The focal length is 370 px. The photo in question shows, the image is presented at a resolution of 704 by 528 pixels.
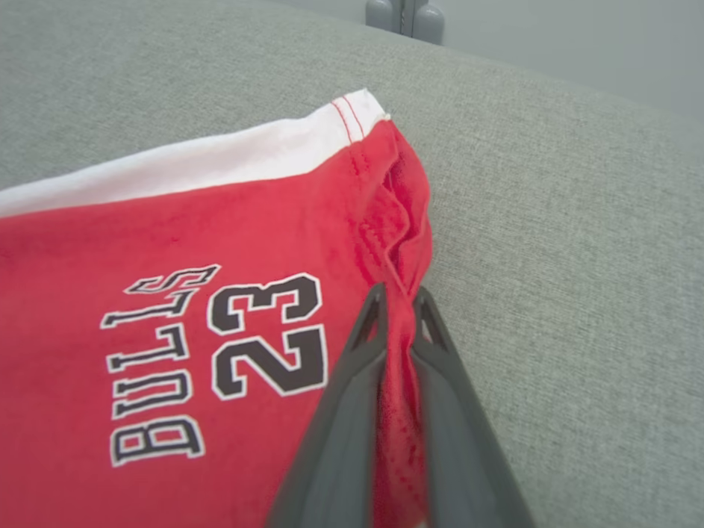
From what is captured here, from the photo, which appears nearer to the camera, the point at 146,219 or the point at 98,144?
the point at 146,219

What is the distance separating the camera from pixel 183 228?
14.5 centimetres

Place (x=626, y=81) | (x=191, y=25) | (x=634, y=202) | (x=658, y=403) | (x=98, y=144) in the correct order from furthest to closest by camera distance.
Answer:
(x=626, y=81), (x=191, y=25), (x=98, y=144), (x=634, y=202), (x=658, y=403)

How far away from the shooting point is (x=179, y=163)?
0.158 m

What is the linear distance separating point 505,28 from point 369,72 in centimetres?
35.8

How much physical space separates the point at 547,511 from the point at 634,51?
523 millimetres

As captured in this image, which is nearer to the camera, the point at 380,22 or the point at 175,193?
the point at 175,193

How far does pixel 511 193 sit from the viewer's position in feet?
0.544

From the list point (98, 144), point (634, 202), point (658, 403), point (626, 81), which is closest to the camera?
point (658, 403)

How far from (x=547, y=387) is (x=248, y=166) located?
146mm

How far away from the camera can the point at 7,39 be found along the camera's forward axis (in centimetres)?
23.5

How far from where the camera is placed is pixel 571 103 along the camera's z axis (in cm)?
20.1

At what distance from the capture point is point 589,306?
0.458 ft

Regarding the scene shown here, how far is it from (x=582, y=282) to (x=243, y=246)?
0.135m

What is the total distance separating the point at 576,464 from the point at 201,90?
238mm

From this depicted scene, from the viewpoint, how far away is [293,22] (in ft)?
0.793

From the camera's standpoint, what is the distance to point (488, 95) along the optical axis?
0.665ft

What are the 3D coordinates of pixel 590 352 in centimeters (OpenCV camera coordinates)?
(9.0, 3.4, 13.1)

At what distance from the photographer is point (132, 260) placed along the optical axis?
137mm

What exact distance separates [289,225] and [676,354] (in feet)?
0.515

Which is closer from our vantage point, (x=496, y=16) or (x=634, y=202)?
(x=634, y=202)

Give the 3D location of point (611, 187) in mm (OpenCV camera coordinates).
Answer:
(127, -38, 168)

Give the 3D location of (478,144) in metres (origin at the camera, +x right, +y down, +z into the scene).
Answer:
(0.064, -0.061, 0.181)
